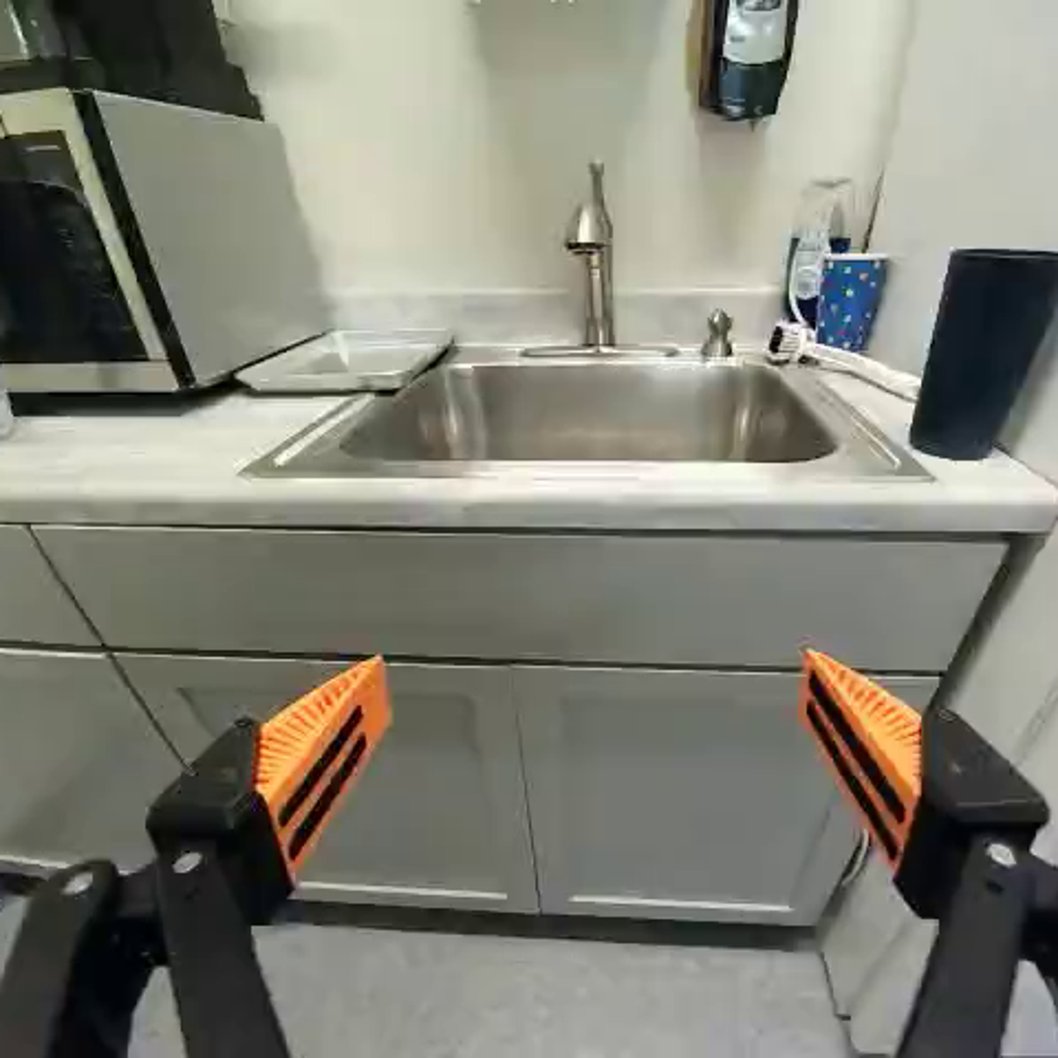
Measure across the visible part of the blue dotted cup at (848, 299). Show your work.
Physical size ≈ 8.1 cm
Edges: (822, 296), (878, 304)
Size in the image = √((878 - 822)² + (304 - 296)²) = 57 px
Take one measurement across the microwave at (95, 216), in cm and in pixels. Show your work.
Physical size ≈ 31.1 cm
Edges: (95, 93), (95, 391)
Size in the image = 391 - 93 = 298 px
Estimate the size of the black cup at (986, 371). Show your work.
Physical size ≈ 17.3 cm
Edges: (966, 460), (1015, 249)
Size in the image = √((1015 - 966)² + (460 - 249)²) = 217 px
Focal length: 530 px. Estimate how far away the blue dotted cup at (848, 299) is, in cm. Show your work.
Distance = focal length · physical size / size in the image = 530 · 8.1 / 57 = 75.3 cm
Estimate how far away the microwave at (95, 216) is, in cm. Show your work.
Distance = focal length · physical size / size in the image = 530 · 31.1 / 298 = 55.3 cm
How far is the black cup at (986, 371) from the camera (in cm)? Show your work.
Distance = focal length · physical size / size in the image = 530 · 17.3 / 217 = 42.3 cm
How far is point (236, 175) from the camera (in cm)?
70.0
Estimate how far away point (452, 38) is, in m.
0.76
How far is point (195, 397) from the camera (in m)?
0.70
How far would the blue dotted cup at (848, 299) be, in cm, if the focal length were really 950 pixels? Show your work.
Distance = focal length · physical size / size in the image = 950 · 8.1 / 57 = 135.0 cm
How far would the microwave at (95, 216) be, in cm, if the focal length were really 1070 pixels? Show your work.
Distance = focal length · physical size / size in the image = 1070 · 31.1 / 298 = 111.7 cm
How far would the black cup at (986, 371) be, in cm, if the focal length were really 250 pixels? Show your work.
Distance = focal length · physical size / size in the image = 250 · 17.3 / 217 = 19.9 cm
